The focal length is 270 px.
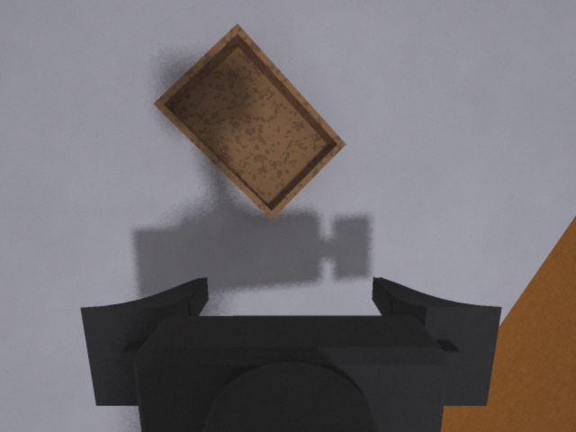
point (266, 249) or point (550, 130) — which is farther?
point (550, 130)

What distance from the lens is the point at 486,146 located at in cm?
22.5

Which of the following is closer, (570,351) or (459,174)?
(459,174)

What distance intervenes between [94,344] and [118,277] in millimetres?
87

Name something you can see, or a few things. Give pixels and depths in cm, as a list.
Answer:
- tray (250, 121): 19.2 cm

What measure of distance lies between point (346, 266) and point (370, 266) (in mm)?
21

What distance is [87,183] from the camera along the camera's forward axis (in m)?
0.18

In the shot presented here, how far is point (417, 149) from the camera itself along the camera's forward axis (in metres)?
0.22

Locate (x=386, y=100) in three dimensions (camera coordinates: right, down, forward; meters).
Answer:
(0.076, -0.090, 0.209)

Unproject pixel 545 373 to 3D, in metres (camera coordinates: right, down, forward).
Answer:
(1.035, 0.634, 1.079)

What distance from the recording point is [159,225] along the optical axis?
191mm

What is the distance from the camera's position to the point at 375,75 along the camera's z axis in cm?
20.6

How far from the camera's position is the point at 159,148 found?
18.7 cm

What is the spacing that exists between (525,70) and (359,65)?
0.15 m

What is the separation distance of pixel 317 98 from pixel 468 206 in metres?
0.15

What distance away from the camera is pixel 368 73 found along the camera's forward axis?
0.20 metres

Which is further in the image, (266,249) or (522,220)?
(522,220)

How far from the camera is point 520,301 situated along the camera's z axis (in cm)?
103.4
